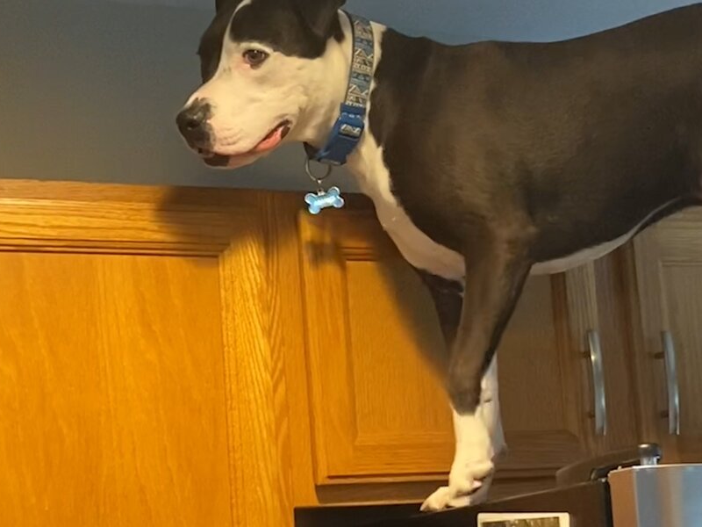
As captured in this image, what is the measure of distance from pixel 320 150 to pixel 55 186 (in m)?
0.36

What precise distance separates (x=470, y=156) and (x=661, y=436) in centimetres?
61

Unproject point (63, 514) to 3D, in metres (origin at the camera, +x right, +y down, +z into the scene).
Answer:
(-0.35, 0.30, 1.60)

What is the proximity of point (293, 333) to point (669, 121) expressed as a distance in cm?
56

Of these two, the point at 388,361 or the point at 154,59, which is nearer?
the point at 388,361

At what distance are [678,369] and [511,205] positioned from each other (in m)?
0.57

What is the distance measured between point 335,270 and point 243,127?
1.01ft

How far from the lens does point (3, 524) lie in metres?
1.57

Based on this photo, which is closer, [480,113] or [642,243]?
[480,113]

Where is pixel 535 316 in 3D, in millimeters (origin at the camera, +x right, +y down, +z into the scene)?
(260, 75, 1888)

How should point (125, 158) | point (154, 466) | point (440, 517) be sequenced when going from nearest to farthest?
point (440, 517), point (154, 466), point (125, 158)

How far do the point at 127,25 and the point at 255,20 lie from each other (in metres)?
0.62

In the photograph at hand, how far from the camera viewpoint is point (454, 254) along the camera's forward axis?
160 cm

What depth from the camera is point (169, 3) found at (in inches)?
84.1

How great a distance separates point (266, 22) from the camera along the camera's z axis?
5.07ft

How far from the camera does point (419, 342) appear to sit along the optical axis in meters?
1.79

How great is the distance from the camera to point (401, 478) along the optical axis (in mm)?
1747

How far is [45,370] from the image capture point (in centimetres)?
163

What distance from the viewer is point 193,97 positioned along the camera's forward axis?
5.07ft

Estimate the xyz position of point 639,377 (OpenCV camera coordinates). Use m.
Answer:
(0.41, 0.16, 1.90)

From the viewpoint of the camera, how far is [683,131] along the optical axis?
1.48 metres

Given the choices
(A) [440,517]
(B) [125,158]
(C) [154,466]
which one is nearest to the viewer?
(A) [440,517]
